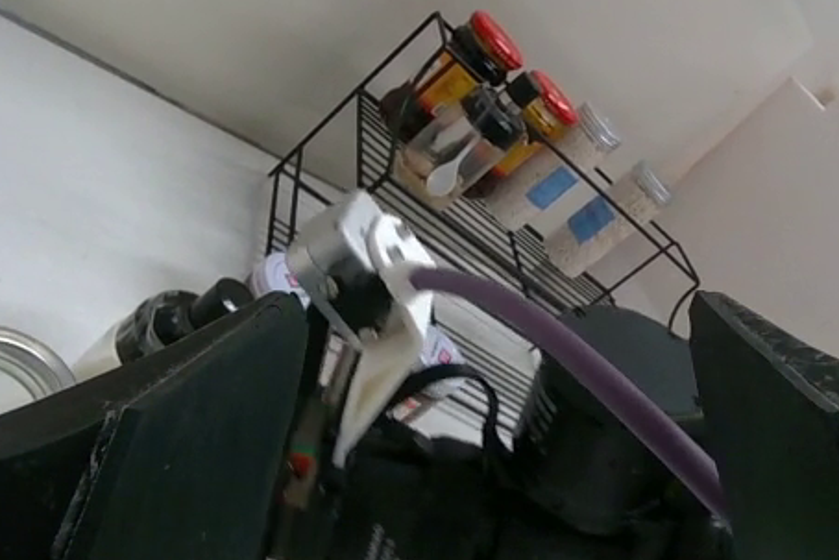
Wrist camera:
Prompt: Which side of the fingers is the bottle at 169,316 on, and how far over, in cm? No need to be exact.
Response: 17 left

